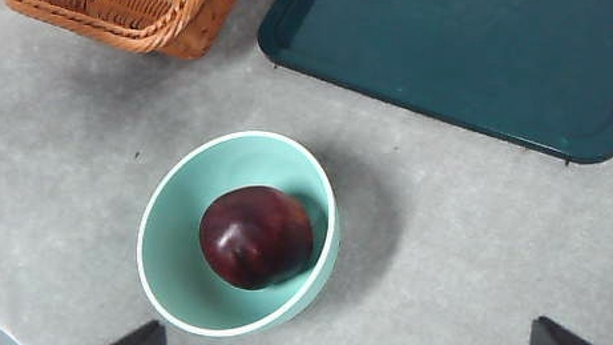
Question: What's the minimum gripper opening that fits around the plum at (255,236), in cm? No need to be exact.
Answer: 6 cm.

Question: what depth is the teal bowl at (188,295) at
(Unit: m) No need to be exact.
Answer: 0.34 m.

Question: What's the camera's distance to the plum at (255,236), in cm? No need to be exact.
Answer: 33 cm.

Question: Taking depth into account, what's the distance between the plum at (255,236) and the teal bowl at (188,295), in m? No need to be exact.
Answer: 0.06 m.

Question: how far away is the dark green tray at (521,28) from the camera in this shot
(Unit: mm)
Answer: 385 mm.

